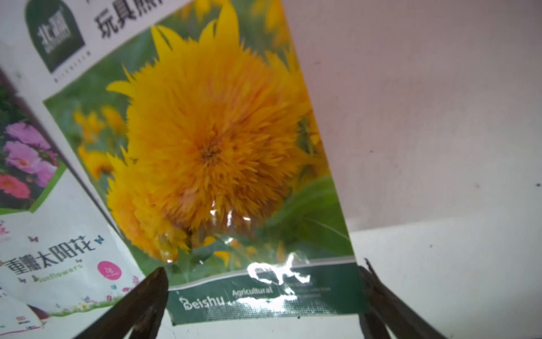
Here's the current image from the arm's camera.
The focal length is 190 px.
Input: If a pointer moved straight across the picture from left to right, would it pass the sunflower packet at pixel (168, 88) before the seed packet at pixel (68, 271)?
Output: No
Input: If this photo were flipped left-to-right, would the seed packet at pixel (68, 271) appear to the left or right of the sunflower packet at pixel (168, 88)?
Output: Right
